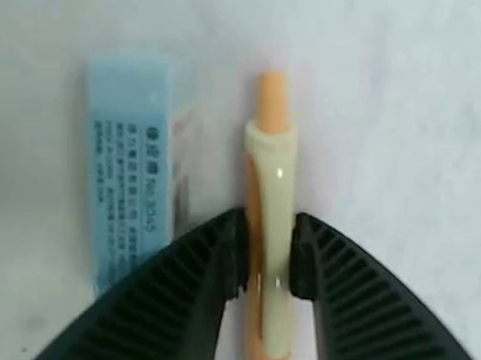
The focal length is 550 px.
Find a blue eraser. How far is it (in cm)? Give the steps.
Location: (135, 167)
Edges: (89, 174), (189, 174)
Apparent size = 189 − 89 = 100 px
Actual size ≈ 2.3 cm
Distance from the camera = focal length × actual size / apparent size = 550 × 2.3 / 100 = 12.7 cm
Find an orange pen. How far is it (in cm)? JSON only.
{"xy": [270, 188], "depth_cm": 13.1}
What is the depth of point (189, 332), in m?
0.10
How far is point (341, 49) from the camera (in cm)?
12.5
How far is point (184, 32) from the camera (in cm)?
12.5
